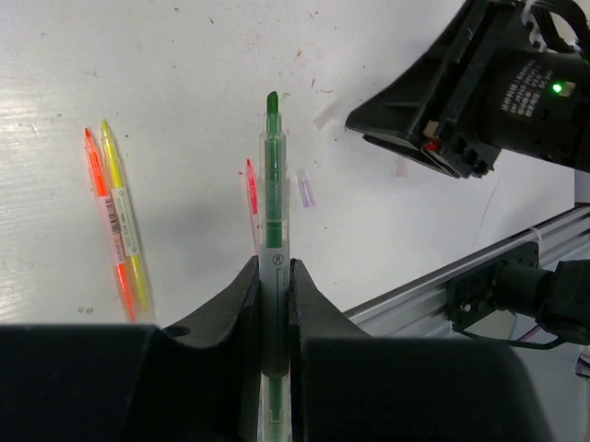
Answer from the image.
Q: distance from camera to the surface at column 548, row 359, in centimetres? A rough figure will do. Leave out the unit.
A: 61
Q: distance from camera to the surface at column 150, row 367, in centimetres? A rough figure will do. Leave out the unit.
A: 4
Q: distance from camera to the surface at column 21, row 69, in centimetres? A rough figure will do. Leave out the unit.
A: 22
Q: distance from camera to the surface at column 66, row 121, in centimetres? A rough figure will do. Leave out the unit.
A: 23
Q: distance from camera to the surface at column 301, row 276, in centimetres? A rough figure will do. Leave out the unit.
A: 12
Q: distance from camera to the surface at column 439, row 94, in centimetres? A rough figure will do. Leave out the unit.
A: 22
